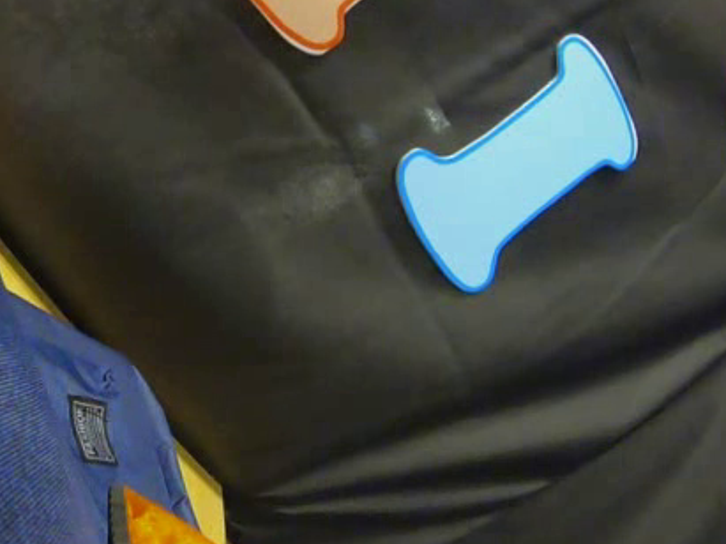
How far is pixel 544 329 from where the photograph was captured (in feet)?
2.21

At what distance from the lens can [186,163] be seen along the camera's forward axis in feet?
1.56

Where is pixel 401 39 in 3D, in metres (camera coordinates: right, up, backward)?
(0.055, 0.236, -0.494)

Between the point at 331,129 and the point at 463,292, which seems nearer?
the point at 331,129

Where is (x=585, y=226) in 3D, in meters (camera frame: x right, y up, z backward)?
(0.276, 0.054, -0.643)

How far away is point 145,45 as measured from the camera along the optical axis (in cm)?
42.8

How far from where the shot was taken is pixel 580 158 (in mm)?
608

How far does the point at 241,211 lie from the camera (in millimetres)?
507

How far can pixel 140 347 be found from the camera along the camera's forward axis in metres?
0.53

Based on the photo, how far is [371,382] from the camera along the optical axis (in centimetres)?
62.3

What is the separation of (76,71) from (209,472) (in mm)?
529

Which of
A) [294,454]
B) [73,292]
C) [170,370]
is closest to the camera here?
[73,292]

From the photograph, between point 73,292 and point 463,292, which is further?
point 463,292

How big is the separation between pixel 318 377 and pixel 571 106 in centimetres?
43.4

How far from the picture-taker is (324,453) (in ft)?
2.14

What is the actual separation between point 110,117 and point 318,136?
189 mm

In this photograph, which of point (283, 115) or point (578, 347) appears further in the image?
point (578, 347)

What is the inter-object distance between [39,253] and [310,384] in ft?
1.06

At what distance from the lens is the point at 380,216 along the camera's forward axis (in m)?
0.55

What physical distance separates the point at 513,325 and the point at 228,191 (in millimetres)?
372

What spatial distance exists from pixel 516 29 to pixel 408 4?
12.7cm

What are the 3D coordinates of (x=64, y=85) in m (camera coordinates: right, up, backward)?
(-0.248, 0.190, -0.419)

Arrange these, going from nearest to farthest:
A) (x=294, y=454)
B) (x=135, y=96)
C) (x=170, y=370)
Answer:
(x=135, y=96)
(x=170, y=370)
(x=294, y=454)
